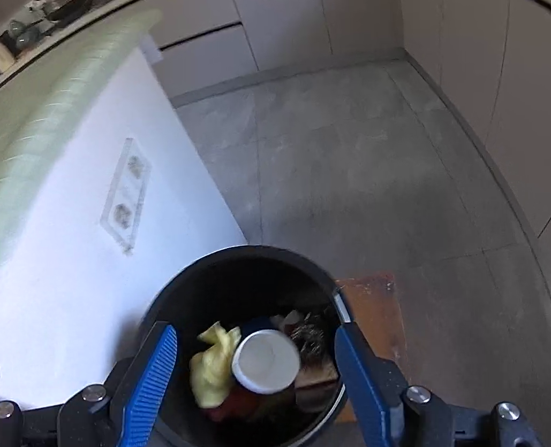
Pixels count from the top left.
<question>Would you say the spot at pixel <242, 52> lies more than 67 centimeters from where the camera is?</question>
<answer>Yes</answer>
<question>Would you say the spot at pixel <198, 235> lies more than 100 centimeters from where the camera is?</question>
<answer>No</answer>
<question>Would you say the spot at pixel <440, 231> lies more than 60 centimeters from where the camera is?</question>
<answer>Yes</answer>
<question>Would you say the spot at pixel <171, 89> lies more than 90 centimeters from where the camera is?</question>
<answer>Yes</answer>
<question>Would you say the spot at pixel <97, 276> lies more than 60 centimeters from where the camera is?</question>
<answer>No</answer>
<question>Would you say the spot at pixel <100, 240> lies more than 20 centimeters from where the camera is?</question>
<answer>Yes</answer>
